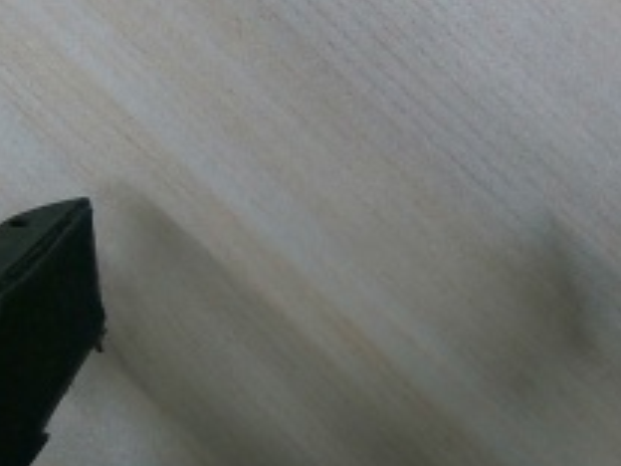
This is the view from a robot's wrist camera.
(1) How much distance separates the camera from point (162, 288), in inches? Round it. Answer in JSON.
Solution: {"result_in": 4}
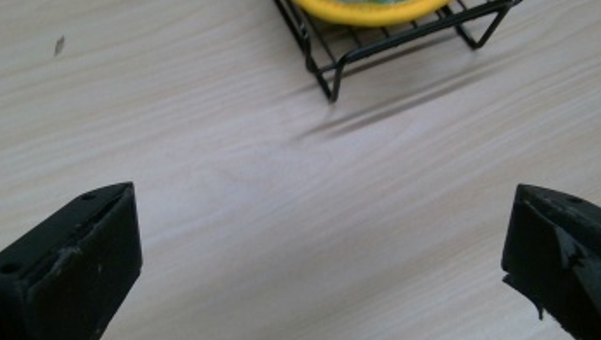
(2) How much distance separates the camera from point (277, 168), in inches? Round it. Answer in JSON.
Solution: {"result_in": 9}
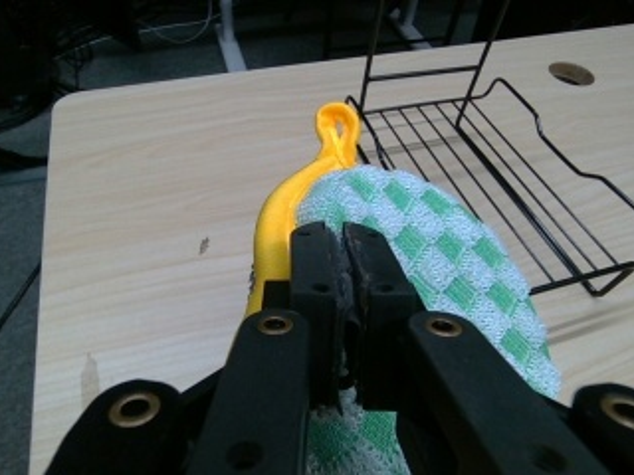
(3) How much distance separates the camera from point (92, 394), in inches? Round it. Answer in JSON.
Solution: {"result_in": 9}
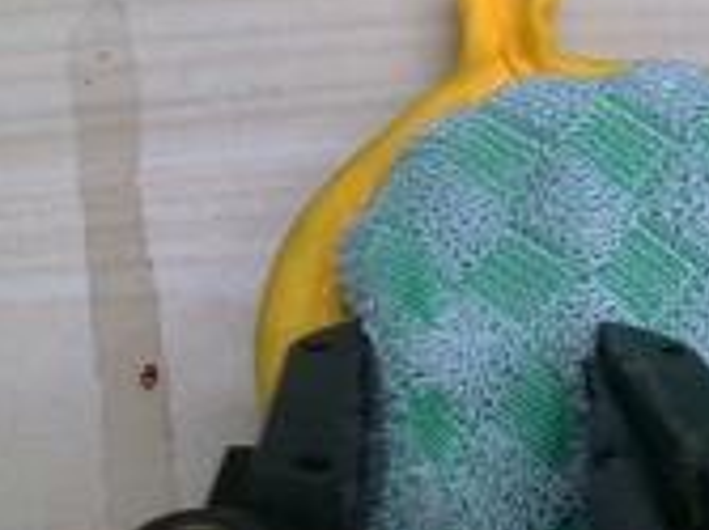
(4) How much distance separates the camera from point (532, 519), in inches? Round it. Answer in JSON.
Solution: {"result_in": 3}
